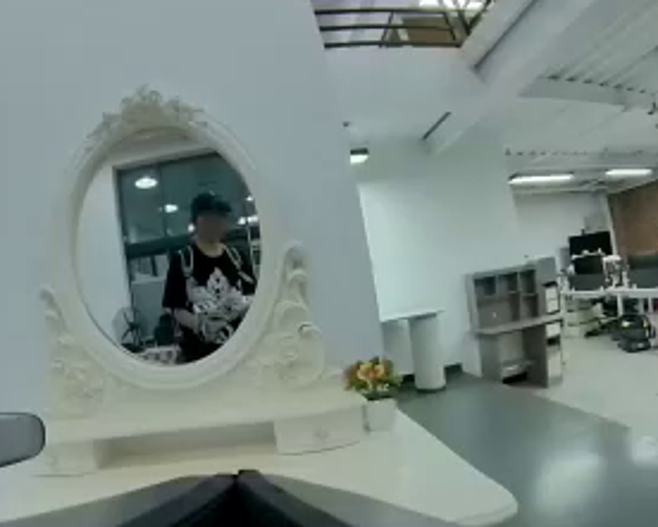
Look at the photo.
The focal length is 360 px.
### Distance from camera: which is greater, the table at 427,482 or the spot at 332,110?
spot at 332,110

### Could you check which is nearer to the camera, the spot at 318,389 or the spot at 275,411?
spot at 275,411

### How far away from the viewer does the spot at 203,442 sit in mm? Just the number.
670

